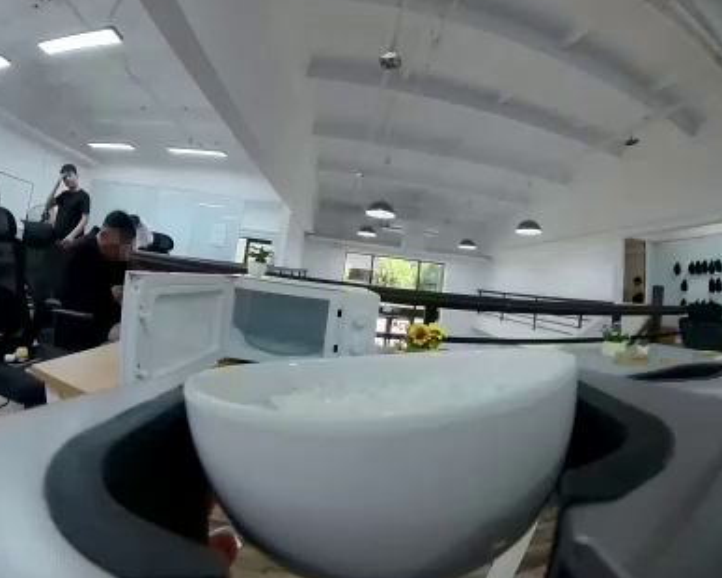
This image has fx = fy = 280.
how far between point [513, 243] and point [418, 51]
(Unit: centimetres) approx. 465.0 cm
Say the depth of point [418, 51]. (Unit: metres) approx. 2.462 m
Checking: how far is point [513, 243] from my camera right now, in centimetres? approx. 574.3 cm
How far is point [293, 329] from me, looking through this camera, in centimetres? approx. 103.7 cm
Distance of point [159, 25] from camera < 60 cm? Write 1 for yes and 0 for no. 0
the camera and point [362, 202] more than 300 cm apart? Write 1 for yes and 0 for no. 1
